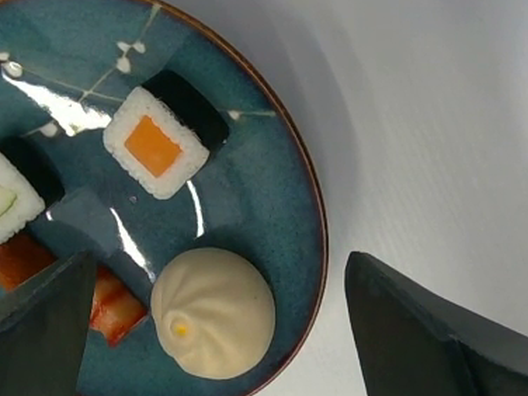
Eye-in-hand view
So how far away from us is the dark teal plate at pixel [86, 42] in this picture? About 0.233 m from the camera.
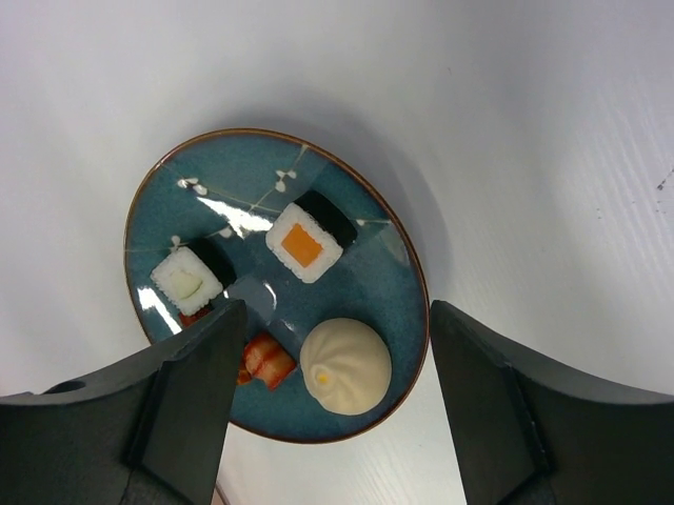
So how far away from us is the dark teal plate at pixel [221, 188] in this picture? About 0.259 m from the camera.
